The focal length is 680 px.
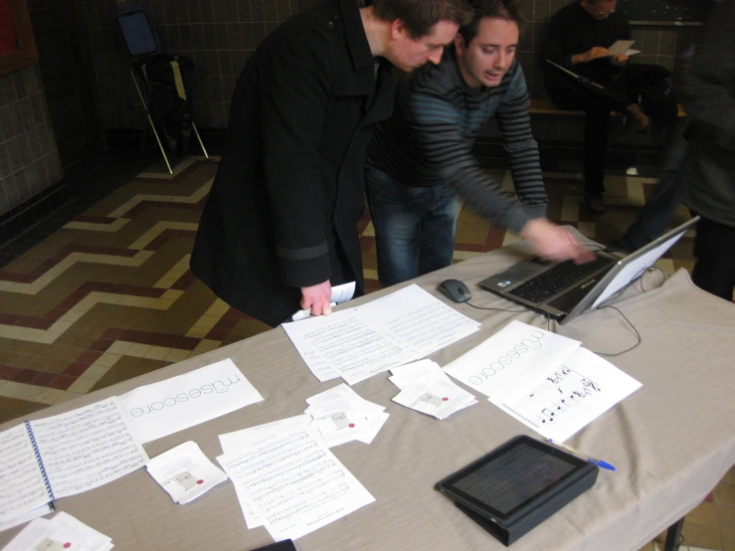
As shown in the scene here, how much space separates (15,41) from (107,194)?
1140mm

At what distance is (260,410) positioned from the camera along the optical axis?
1.42 metres

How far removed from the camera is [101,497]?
48.2 inches

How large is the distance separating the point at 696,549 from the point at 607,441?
886mm

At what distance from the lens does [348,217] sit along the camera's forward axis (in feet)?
6.16

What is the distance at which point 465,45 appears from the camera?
1.78 metres

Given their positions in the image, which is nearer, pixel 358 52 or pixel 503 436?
pixel 503 436

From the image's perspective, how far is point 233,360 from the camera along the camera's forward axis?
5.19ft

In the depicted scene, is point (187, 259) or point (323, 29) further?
point (187, 259)

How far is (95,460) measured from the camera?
1.30 meters

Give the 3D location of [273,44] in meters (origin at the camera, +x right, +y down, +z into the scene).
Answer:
(-0.22, -0.53, 1.56)

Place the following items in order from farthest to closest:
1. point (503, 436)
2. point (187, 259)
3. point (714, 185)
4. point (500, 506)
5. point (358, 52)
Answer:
point (187, 259)
point (714, 185)
point (358, 52)
point (503, 436)
point (500, 506)

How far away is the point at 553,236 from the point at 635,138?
3446 mm

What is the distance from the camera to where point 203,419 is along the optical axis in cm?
140

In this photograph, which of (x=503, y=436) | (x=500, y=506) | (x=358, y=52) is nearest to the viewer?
(x=500, y=506)

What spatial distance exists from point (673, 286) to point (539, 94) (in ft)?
10.9

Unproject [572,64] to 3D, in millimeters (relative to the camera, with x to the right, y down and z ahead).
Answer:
(1281, -1321, 4262)

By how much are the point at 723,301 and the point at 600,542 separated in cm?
89

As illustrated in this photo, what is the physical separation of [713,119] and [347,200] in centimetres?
104

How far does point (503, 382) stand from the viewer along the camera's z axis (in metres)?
1.48

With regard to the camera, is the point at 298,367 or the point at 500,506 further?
the point at 298,367

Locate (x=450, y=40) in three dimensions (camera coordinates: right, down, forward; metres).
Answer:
(0.19, -0.54, 1.55)

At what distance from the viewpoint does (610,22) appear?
4262mm
